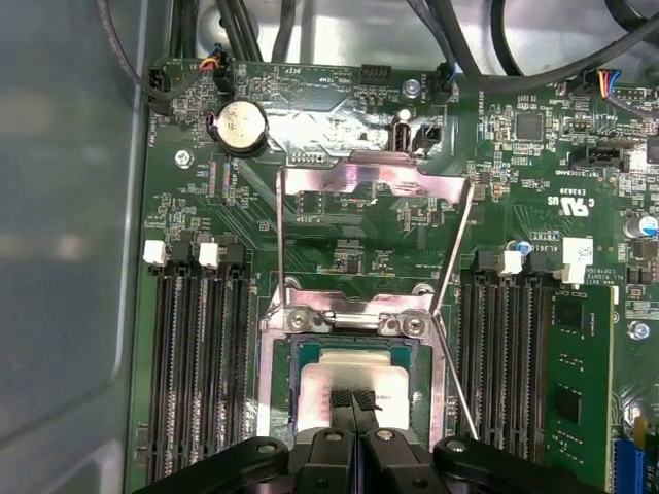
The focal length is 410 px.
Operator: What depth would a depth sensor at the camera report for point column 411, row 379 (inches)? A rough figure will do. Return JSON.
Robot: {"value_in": 6}
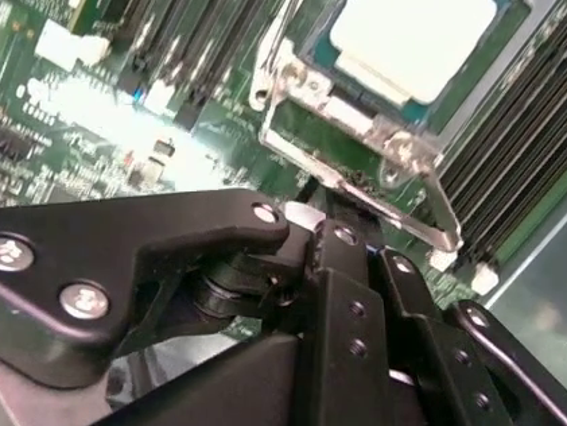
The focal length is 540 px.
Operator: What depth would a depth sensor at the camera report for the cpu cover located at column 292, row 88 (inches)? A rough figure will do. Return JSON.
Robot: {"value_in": 7}
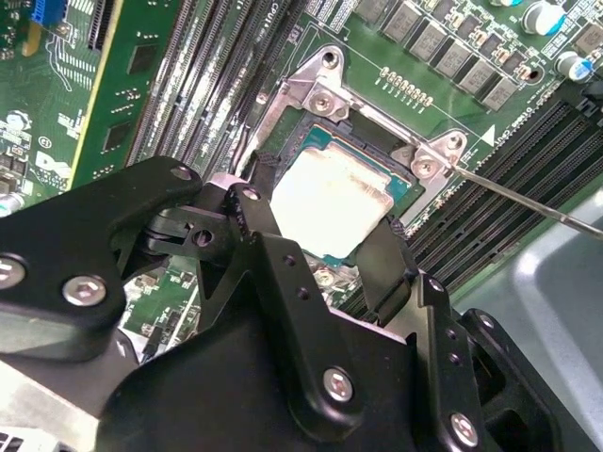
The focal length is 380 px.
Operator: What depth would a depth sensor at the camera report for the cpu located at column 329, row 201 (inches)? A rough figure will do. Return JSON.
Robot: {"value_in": 6}
